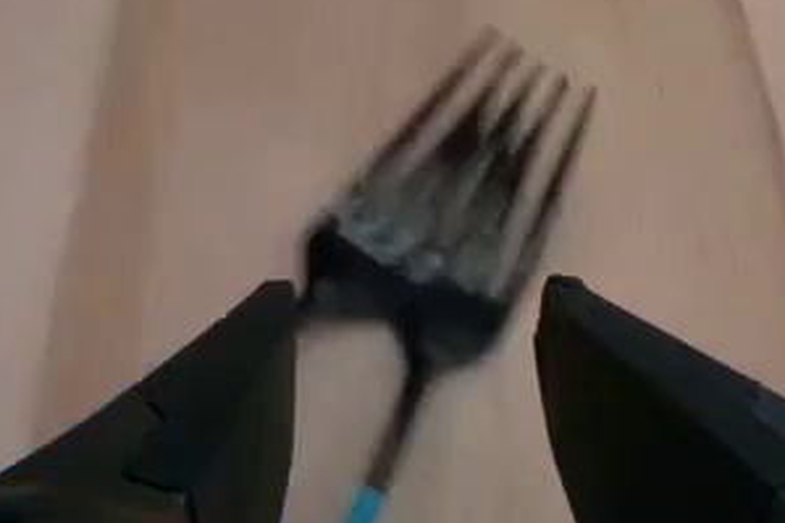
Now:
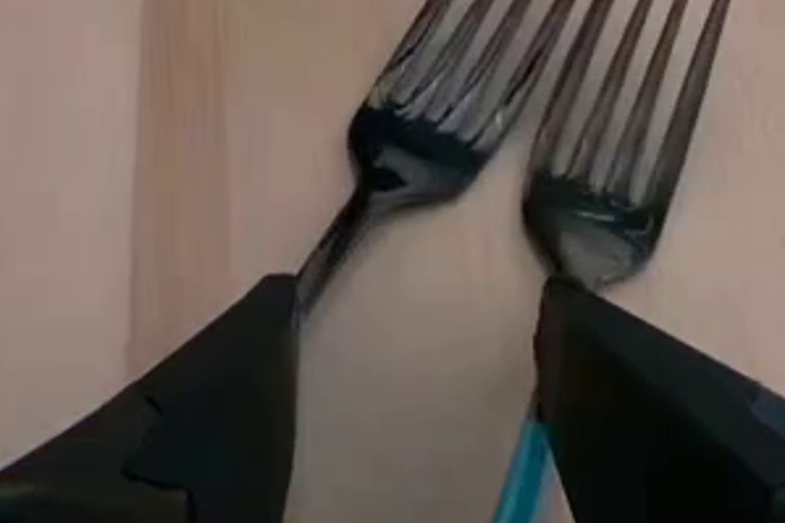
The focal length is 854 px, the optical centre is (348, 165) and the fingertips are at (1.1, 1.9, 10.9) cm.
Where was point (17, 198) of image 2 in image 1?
out of view
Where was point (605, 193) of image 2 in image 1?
[474, 289]
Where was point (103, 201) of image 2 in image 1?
[38, 248]
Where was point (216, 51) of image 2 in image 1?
[159, 127]
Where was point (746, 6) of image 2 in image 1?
[621, 130]
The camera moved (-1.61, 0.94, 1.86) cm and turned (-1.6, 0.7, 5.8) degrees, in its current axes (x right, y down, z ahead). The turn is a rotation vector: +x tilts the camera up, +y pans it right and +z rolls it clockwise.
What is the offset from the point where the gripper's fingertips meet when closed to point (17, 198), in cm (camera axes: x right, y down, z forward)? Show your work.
Same point in image 1: out of view, so can't triangulate
Estimated depth ~ 11.9 cm
Right of the camera = (x - centre x) * depth / focal length = (17 - 348) * 11.9 / 854 = -4.6 cm
Down from the camera = (y - centre y) * depth / focal length = (198 - 165) * 11.9 / 854 = 0.5 cm
Offset = (right, down, depth) - fingertips = (-4.6, 0.5, 11.9) - (1.1, 1.9, 10.9) = (-5.7, -1.4, 1.0) cm
If I closed now, would that point be between the fingertips? no
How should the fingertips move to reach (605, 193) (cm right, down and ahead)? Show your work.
Same point in image 1: (474, 289)
Lens distortion: small
Without the rotation = (474, 289) rotated by (1.6, -0.7, -5.8) degrees = (474, 252)
Parallax in x = 474 - 605 = -131 px
Pixels from centre = 474 - 348 = 126 px
Depth = (focal length * move right - pixels from centre * move ahead) / parallax = (854 * (-1.61) - 126 * 1.86) / (-131) = (-1374.94 - 234.36) / (-131) = -1609.3 / (-131) = 12.3 cm
Right of the camera = (x - centre x) * depth / focal length = (605 - 348) * 12.3 / 854 = 3.7 cm
Down from the camera = (y - centre y) * depth / focal length = (193 - 165) * 12.3 / 854 = 0.4 cm
Offset = (right, down, depth) - fingertips = (3.7, 0.4, 12.3) - (1.1, 1.9, 10.9) = (2.6, -1.5, 1.4) cm
If I closed now, would that point be between the fingertips? no
